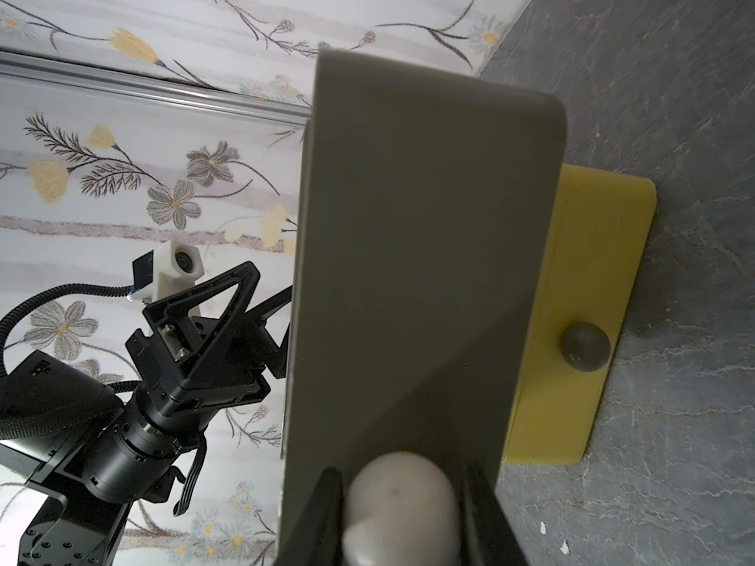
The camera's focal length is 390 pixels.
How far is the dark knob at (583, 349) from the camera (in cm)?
23.2
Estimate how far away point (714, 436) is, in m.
0.19
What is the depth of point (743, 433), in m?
0.18
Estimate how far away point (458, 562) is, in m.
0.08
